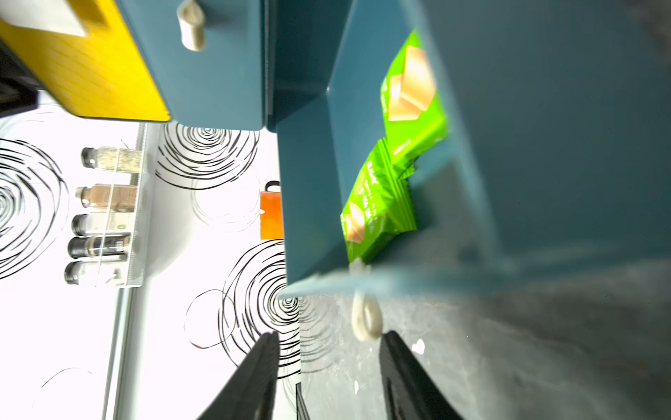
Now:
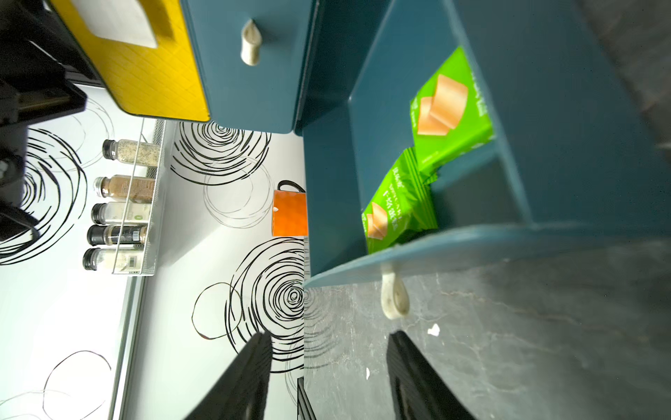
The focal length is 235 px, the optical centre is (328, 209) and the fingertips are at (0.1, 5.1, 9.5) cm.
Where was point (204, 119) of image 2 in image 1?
[164, 118]
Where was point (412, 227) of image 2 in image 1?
[388, 229]
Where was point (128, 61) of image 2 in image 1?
[61, 56]
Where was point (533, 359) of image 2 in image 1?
[531, 395]
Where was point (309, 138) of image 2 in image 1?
[284, 134]
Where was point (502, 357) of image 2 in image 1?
[493, 388]
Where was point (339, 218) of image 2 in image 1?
[318, 220]
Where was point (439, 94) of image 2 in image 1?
[409, 70]
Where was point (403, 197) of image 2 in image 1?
[378, 195]
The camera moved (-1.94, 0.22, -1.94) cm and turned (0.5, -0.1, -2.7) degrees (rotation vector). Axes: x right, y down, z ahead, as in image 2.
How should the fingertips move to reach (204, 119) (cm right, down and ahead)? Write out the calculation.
Match in image 1: (164, 118)
Lens distortion: small
Without the rotation = (164, 118) rotated by (-0.5, 0.1, 2.7) degrees = (170, 113)
Shift in x = 170 − 204 = -34 px
Pixels from centre = 170 − 328 = -158 px
Depth = (focal length × move right − pixels from centre × move ahead) ÷ shift = (235 × (-1.94) − (-158) × (-1.94)) ÷ (-34) = (-455.9 − 306.52) ÷ (-34) = -762.42 ÷ (-34) = 22.4 cm
Right of the camera ≈ -11.9 cm
Down from the camera ≈ -8.0 cm
Offset = (right, down, depth) − fingertips = (-11.9, -8.0, 22.4) − (0.1, 5.1, 9.5) = (-12.0, -13.1, 12.9) cm
If I closed now, would that point be between the fingertips? no
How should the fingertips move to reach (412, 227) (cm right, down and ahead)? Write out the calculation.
Match in image 1: (388, 229)
Lens distortion: small
Without the rotation = (388, 229) rotated by (-0.5, 0.1, 2.7) degrees = (387, 234)
Shift in x = 387 − 412 = -25 px
Pixels from centre = 387 − 328 = 59 px
Depth = (focal length × move right − pixels from centre × move ahead) ÷ shift = (235 × (-1.94) − 59 × (-1.94)) ÷ (-25) = (-455.9 − (-114.46)) ÷ (-25) = -341.44 ÷ (-25) = 13.7 cm
Right of the camera = (x − centre x) × depth ÷ focal length = (412 − 328) × 13.7 ÷ 235 = 4.9 cm
Down from the camera = (y − centre y) × depth ÷ focal length = (227 − 209) × 13.7 ÷ 235 = 1.0 cm
Offset = (right, down, depth) − fingertips = (4.9, 1.0, 13.7) − (0.1, 5.1, 9.5) = (4.8, -4.1, 4.2) cm
If I closed now, would that point be between the fingertips? no
